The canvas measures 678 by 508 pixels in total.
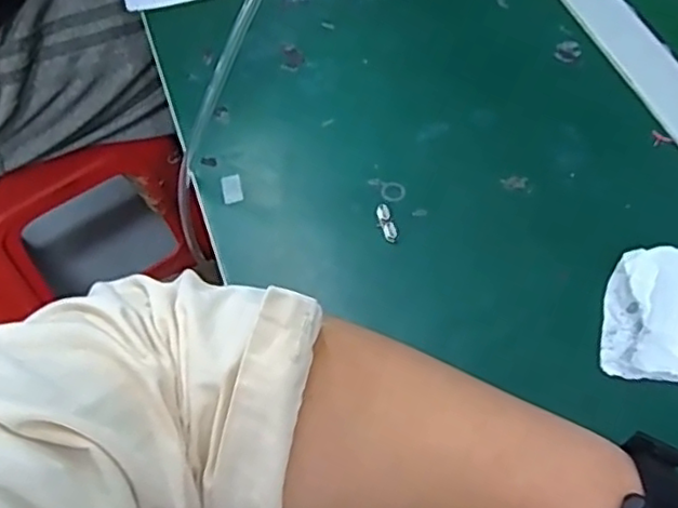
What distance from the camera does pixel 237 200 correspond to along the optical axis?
0.42 metres

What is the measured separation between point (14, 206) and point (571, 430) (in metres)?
0.75

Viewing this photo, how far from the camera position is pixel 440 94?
46.4cm

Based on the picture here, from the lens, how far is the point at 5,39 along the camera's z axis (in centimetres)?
63.9

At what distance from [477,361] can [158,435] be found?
0.17 meters

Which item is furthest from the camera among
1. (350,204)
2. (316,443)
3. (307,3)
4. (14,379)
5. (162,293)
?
(307,3)

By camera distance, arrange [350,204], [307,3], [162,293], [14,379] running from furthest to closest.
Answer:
[307,3]
[350,204]
[162,293]
[14,379]

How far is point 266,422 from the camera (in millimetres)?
255

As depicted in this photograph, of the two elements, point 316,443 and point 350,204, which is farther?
point 350,204

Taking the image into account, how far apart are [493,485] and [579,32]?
1.160 feet

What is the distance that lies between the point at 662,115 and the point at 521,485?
0.29m

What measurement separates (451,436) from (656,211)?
0.722 feet

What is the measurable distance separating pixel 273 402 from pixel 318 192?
7.46 inches

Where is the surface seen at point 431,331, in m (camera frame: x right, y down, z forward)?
(0.050, 0.042, 0.365)

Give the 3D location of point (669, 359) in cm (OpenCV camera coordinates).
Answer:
(17.0, 5.4, 34.4)

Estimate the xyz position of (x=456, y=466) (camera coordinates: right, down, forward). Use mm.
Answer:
(47, 84, 266)

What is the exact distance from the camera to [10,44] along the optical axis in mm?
637

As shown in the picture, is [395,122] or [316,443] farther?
[395,122]

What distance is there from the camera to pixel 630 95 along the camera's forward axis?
0.46 meters

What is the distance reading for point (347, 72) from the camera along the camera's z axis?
476mm

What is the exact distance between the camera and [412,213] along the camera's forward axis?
40.8 centimetres

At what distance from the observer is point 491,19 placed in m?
0.50
